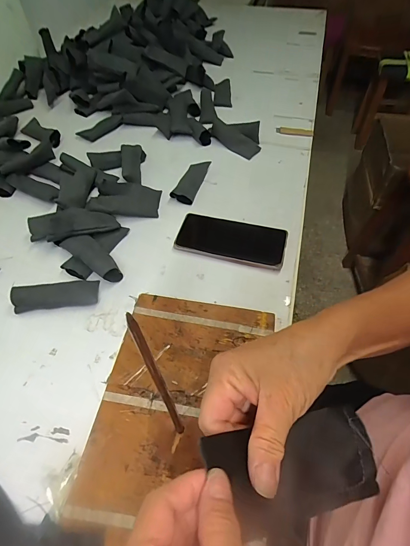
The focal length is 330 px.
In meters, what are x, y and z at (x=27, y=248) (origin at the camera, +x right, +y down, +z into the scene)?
(-0.265, -0.037, 0.489)

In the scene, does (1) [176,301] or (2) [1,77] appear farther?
(2) [1,77]

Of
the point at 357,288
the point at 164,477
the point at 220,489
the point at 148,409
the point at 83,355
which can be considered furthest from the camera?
the point at 357,288

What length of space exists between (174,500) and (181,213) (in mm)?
431

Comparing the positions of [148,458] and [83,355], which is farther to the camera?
[83,355]

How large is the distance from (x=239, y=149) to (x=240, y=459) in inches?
22.58

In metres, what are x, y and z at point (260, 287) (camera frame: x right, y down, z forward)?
(0.077, 0.021, 0.457)

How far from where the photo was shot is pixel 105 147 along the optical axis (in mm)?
685

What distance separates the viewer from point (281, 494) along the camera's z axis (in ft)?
0.631

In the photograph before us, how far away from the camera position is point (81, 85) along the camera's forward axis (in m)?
0.799

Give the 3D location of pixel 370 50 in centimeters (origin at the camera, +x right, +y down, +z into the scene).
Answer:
(77.1, -103.9, 152.7)

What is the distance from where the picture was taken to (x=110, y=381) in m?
0.362

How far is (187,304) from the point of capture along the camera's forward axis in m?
0.422

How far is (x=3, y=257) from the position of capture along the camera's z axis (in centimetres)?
48.9

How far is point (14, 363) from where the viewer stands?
38.7 centimetres

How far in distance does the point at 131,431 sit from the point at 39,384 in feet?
0.416

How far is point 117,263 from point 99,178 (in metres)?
0.185

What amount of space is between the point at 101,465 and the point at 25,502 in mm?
74

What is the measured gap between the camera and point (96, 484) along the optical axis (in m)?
0.303

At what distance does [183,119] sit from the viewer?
68.7cm

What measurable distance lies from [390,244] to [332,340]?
131.7 centimetres

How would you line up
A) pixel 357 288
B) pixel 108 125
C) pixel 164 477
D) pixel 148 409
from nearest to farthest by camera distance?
pixel 164 477 < pixel 148 409 < pixel 108 125 < pixel 357 288

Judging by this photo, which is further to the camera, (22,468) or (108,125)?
(108,125)
